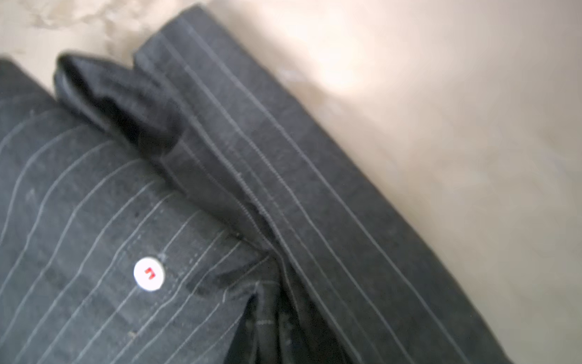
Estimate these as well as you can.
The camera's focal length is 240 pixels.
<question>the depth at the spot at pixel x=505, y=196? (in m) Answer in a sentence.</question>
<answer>The spot at pixel x=505, y=196 sits about 0.075 meters away.</answer>
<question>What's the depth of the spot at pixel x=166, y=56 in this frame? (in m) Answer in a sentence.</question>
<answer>The spot at pixel x=166, y=56 sits about 0.101 meters away.</answer>
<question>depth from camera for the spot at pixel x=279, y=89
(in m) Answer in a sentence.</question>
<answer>Its depth is about 0.094 meters.</answer>
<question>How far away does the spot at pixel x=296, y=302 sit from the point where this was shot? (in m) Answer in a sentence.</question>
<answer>The spot at pixel x=296, y=302 sits about 0.083 meters away.</answer>
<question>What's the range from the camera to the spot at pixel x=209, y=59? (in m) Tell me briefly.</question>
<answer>About 0.100 meters.</answer>
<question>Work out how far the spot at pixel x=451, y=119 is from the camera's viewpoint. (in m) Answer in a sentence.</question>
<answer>It's about 0.079 meters away.</answer>
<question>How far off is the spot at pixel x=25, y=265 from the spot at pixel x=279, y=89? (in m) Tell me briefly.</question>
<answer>Approximately 0.130 meters.</answer>
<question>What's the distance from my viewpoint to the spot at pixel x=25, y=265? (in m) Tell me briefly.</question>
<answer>Maybe 0.093 meters.</answer>
